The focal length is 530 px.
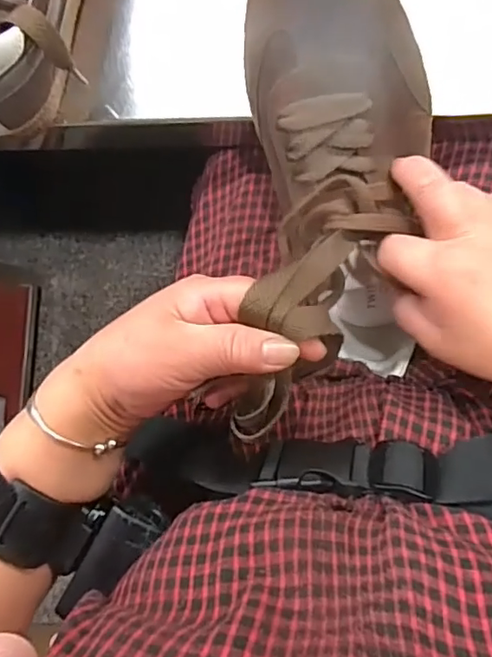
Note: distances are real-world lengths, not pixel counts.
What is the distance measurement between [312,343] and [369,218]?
0.085 meters

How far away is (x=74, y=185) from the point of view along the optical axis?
1.313 metres

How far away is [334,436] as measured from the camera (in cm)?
30.8

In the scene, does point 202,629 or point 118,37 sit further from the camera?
point 118,37

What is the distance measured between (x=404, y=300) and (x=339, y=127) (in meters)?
0.102

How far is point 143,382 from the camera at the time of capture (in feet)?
0.841

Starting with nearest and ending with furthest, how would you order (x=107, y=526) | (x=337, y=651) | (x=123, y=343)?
(x=337, y=651) → (x=123, y=343) → (x=107, y=526)

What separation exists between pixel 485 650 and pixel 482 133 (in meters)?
0.309

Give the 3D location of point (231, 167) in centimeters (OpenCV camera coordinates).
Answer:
(-1.1, -12.2, 39.4)

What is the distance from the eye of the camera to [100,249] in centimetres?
113.8

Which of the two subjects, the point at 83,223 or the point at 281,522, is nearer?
the point at 281,522

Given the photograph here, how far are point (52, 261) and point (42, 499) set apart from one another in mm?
952

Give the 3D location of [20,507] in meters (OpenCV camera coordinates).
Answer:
(-0.112, 0.087, 0.271)

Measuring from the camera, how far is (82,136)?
1227mm

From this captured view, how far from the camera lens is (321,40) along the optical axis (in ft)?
0.863

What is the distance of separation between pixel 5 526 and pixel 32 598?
4.8 centimetres

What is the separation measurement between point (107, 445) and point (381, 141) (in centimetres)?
22.1

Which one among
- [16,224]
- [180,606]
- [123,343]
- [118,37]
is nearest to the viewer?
[180,606]

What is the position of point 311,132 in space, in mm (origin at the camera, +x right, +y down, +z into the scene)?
(35, -107, 284)

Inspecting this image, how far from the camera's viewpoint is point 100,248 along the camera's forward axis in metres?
1.138

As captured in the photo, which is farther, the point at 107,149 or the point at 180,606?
the point at 107,149

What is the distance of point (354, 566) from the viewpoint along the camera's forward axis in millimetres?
227

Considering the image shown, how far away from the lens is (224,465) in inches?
12.53
